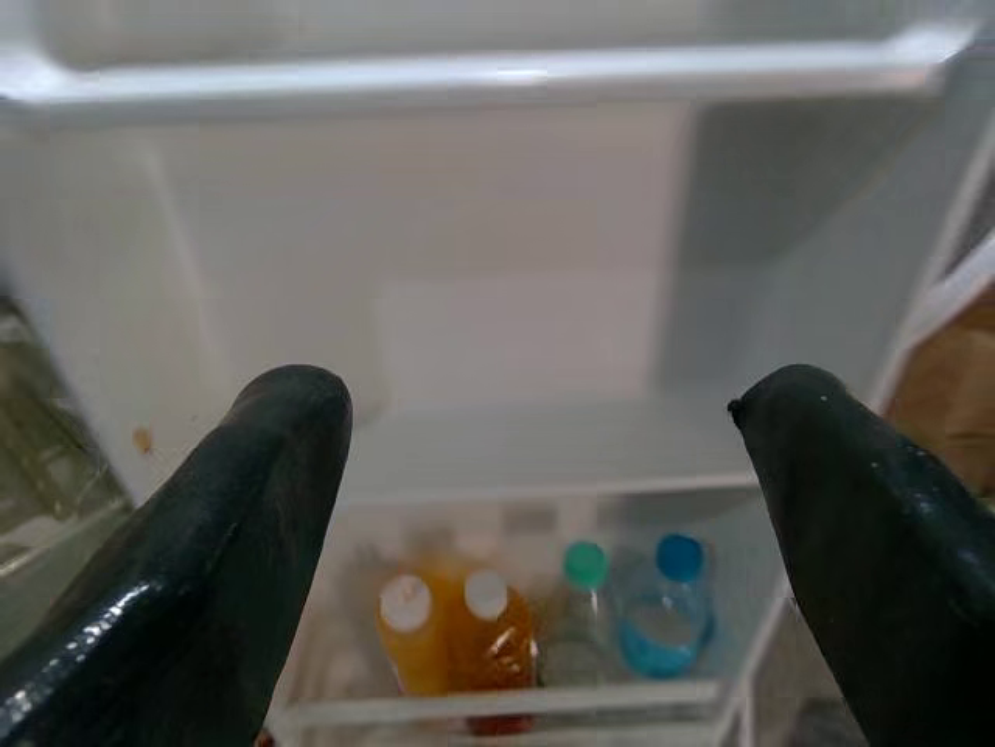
the green-capped bottle at 583,581 width estimate: 44 millimetres
the blue-capped bottle at 669,604 observed depth: 424 millimetres
spatial distance the blue-capped bottle at 669,604 to the green-capped bottle at 583,581: 60 millimetres
